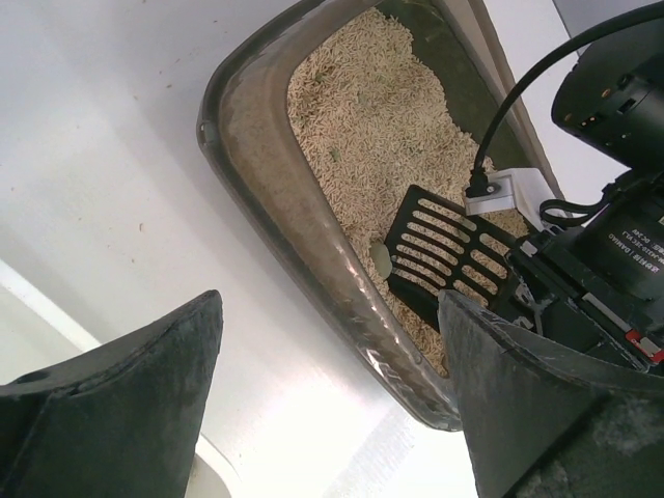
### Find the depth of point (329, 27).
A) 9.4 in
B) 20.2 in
A) 9.4 in

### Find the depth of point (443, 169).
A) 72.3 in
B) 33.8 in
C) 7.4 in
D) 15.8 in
D) 15.8 in

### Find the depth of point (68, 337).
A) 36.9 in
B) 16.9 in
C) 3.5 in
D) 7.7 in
D) 7.7 in

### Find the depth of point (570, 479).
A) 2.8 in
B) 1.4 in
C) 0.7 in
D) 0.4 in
A) 2.8 in

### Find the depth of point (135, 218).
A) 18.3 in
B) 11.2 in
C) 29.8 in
B) 11.2 in

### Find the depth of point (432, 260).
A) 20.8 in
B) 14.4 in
B) 14.4 in

